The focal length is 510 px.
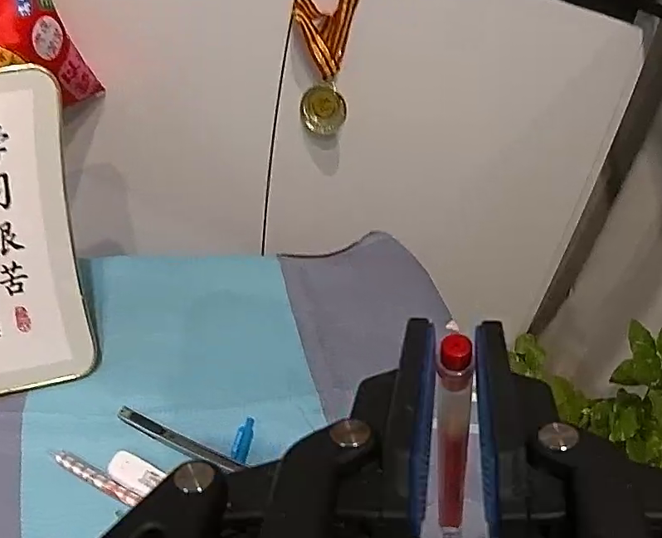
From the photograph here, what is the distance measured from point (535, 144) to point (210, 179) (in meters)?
0.477

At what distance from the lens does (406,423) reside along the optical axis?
3.52 inches

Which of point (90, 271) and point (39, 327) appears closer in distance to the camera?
point (39, 327)

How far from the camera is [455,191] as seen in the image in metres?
0.738

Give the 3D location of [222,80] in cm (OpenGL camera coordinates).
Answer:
(-14.1, 22.2, -58.6)

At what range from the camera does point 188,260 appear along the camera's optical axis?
523 millimetres

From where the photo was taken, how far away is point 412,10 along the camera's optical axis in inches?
21.90

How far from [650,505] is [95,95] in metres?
0.661

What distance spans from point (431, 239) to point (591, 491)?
2.435 ft

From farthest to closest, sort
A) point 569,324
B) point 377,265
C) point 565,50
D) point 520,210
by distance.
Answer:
point 569,324, point 520,210, point 565,50, point 377,265

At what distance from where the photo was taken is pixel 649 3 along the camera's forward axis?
566 mm

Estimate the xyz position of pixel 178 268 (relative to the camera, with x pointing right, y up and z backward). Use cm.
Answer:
(-15.9, -0.2, -51.1)

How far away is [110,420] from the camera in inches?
14.25

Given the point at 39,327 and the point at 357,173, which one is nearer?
the point at 39,327

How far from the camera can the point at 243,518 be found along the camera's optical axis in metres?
0.075

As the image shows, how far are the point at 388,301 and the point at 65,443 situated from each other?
33.9 centimetres

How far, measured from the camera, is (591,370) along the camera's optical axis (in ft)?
3.088

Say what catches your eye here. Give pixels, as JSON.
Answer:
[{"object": "red pen", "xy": [453, 435]}]
